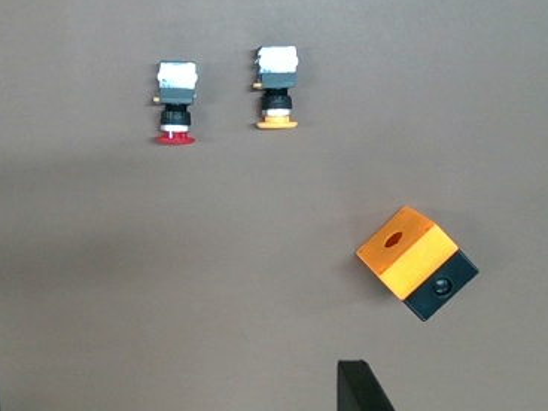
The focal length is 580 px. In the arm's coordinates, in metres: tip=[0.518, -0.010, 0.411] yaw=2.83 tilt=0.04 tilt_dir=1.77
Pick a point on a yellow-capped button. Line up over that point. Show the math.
Yellow-capped button: at (279, 96)
Going straight down, the gripper lands at: (183, 161)
Gap right in the image: about 0.092 m
Gap up in the image: about 0.064 m
Image right, in the arm's axes = (cos(yaw), sin(yaw)) = (cos(2.83), sin(2.83)) = (-0.952, 0.307)
Image up, in the arm's axes = (-sin(yaw), cos(yaw)) = (-0.307, -0.952)
Move = gap right * image right + gap up * image up = 0.092 * (-0.952, 0.307) + 0.064 * (-0.307, -0.952) = (-0.107, -0.033) m
Target = tip + move = (0.518, -0.010) + (-0.107, -0.033) = (0.411, -0.043) m
Distance to move = sqrt((-0.107)^2 + (-0.033)^2) = 0.112 m
Already lined up (within 0.02 m)? 0.112 >= 0.02, so no
